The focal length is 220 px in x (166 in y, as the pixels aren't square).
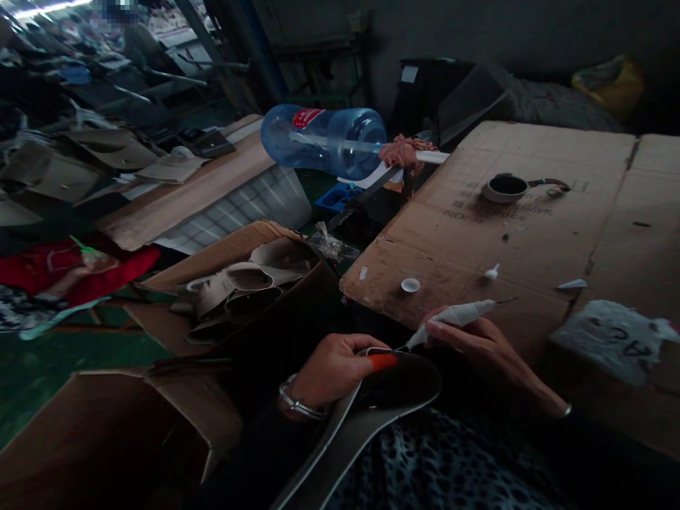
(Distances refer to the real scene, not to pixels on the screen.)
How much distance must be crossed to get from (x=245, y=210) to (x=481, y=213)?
94.8cm

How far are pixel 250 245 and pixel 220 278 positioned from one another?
24.5 cm

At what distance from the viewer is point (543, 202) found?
0.407m

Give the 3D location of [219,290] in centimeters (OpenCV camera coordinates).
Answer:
(-48.7, 19.1, 93.2)

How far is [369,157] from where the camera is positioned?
0.664 meters

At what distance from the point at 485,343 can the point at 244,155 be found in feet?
3.840

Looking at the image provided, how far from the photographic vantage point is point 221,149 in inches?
40.87

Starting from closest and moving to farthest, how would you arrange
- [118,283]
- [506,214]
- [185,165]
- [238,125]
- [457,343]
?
[457,343] < [506,214] < [118,283] < [185,165] < [238,125]

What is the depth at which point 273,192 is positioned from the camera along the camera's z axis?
107.5cm

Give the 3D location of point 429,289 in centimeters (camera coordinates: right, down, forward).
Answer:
(15.6, 8.0, 37.6)

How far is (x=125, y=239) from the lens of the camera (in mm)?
790

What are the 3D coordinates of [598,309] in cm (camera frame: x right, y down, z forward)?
(32.8, 9.1, 26.4)

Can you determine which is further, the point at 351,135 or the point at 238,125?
the point at 238,125

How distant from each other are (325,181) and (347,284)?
147.5 centimetres

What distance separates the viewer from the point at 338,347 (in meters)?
0.268

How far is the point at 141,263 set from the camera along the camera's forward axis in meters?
0.872

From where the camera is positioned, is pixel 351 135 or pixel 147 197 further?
pixel 147 197

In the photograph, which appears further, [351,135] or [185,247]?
[185,247]

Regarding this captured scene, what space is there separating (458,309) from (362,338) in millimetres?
127

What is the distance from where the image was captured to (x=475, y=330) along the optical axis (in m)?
0.247

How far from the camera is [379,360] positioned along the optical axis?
0.875 ft

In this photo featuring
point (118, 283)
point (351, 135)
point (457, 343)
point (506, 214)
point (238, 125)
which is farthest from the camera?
point (238, 125)

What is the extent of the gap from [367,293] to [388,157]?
0.523 meters
